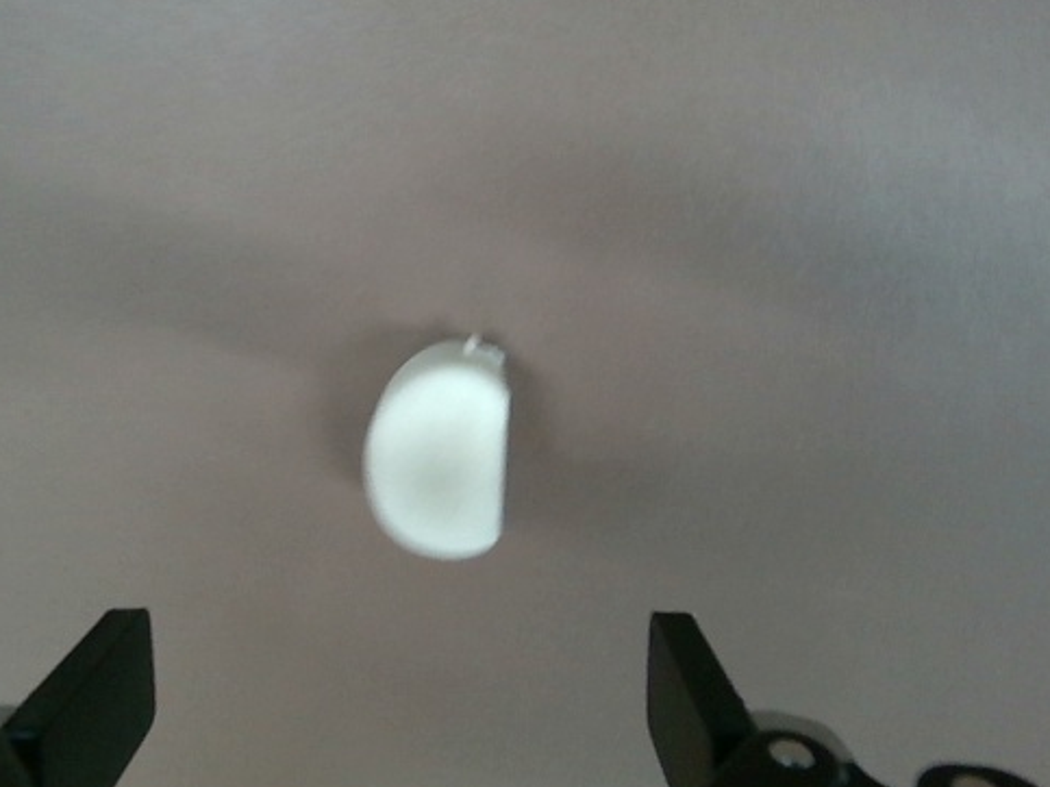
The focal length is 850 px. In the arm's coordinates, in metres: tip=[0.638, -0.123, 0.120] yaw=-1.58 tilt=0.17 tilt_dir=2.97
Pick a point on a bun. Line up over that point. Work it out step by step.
Bun: pixel (442, 457)
Spot straight below the gripper: (425, 477)
Error right in the image ≈ 0.005 m
Error up in the image ≈ 0.007 m
Image right, in the arm's axes = (cos(yaw), sin(yaw)) = (cos(-1.58), sin(-1.58)) = (-0.009, -1.000)
Image up, in the arm's axes = (-sin(yaw), cos(yaw)) = (1.000, -0.009)
Move = error right * image right + error up * image up = 0.005 * (-0.009, -1.000) + 0.007 * (1.000, -0.009) = (0.007, -0.005) m
New position = tip + move = (0.638, -0.123) + (0.007, -0.005) = (0.645, -0.128) m
Length of the move = sqrt(0.007^2 + (-0.005)^2) = 0.009 m
Lined up already (within 0.02 m)? 0.009 < 0.02, so yes
